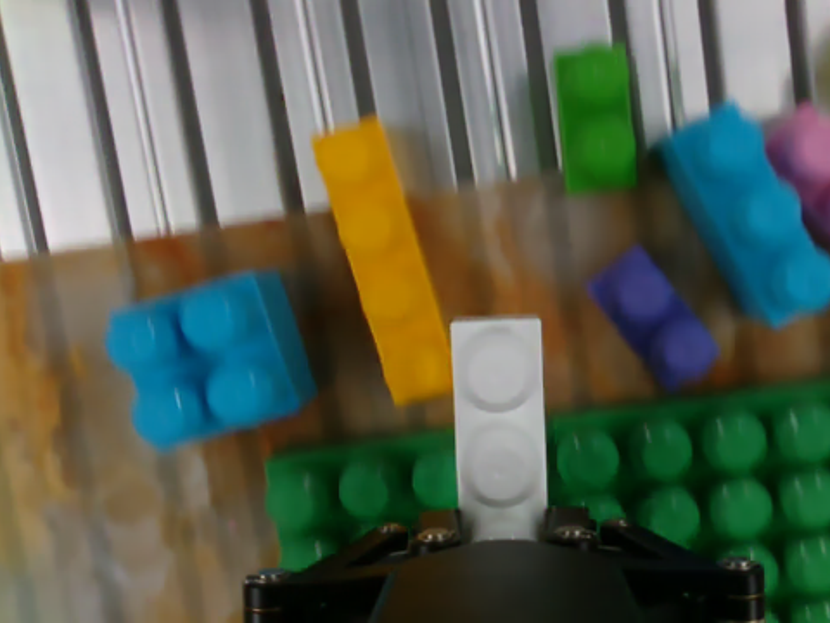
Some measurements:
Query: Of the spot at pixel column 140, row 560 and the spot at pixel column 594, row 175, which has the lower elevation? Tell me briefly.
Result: The spot at pixel column 140, row 560 is lower.
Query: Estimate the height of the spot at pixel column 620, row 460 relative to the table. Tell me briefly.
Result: It's 2.6 centimetres up.
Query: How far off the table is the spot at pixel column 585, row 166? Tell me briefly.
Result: Its height is 3.6 centimetres.
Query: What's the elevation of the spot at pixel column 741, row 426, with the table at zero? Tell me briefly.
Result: Its height is 3.9 centimetres.
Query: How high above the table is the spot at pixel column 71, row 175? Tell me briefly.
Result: Its height is 0.0 centimetres.
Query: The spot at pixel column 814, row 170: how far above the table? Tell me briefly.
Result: Its height is 4.0 centimetres.
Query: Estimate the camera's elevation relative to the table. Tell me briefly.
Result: The camera is at 36.7 centimetres.
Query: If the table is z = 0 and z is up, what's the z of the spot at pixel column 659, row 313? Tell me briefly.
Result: Its height is 3.8 centimetres.
